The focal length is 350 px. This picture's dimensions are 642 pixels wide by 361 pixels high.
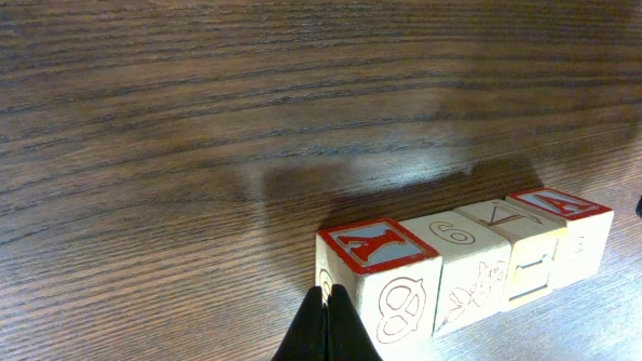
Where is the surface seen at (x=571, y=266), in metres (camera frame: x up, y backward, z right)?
(-0.034, -0.136, 0.100)

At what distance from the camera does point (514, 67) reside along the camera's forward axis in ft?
0.438

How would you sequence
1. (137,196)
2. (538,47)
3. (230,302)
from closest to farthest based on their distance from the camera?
1. (137,196)
2. (230,302)
3. (538,47)

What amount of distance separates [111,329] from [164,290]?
0.69 inches

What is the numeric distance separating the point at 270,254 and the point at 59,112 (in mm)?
68

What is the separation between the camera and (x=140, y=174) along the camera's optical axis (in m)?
0.092

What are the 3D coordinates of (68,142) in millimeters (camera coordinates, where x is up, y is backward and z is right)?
(9, -83, -60)

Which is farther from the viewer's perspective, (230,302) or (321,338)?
(230,302)

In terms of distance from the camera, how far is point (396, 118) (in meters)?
0.118

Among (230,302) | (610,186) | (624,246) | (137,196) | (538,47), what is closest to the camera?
(137,196)

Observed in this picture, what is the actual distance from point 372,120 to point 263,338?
8.4cm

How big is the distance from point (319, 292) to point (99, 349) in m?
0.067

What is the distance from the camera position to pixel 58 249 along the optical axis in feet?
0.293

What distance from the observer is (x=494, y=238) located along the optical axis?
0.117m

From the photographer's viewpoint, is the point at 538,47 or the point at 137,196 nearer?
the point at 137,196

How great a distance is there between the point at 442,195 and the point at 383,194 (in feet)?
0.094

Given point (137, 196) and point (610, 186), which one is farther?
point (610, 186)

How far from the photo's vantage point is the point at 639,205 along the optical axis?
6.09 inches

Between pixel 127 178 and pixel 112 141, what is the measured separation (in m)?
0.010

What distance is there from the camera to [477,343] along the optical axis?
0.593 feet

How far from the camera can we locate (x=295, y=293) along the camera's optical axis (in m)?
0.123

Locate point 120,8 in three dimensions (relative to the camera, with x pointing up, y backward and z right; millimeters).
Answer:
(39, -80, -45)

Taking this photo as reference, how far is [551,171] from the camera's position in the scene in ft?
0.533
